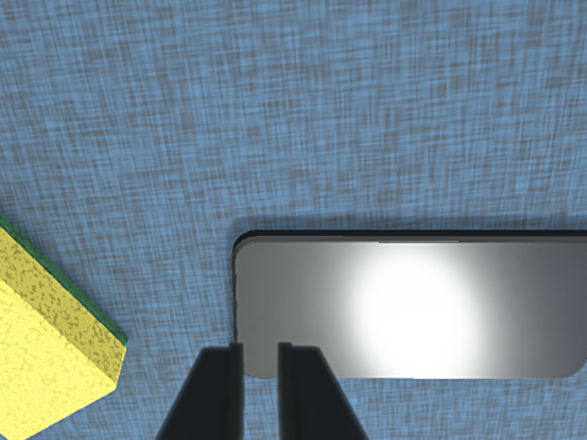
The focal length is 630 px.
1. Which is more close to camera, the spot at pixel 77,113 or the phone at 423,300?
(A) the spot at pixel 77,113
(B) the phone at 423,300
A
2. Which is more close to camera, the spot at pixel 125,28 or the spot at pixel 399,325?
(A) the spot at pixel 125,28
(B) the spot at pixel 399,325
A
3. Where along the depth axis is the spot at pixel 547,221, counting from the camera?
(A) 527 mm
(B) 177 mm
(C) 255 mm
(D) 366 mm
C
